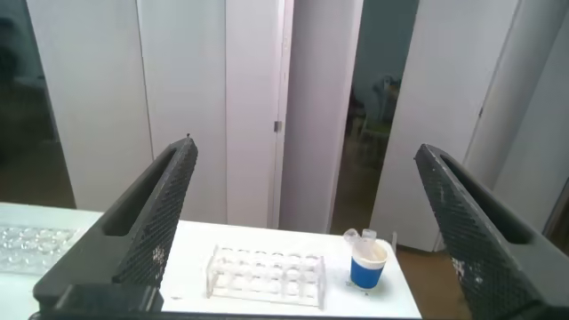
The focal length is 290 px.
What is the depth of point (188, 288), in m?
0.60
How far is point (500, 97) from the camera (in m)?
1.40
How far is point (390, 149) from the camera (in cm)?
160.0
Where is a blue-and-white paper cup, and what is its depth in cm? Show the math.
Position in the image: (366, 269)
Edges: (351, 263), (384, 266)
Apparent size = sqrt((384 - 351)**2 + (266 - 263)**2) = 33 px
Actual size ~ 6.6 cm
Distance = focal length * actual size / apparent size = 290 * 6.6 / 33 = 58.0 cm
